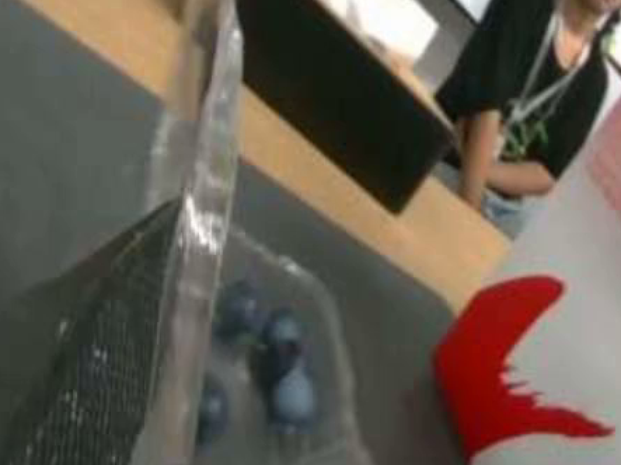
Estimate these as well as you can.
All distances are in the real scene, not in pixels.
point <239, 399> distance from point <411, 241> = 31 centimetres.
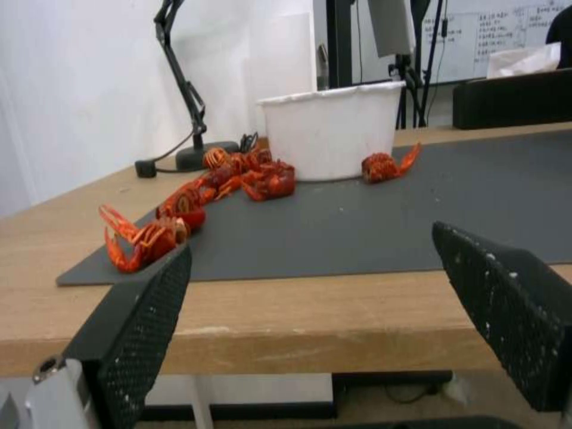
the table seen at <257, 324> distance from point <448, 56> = 275 centimetres.
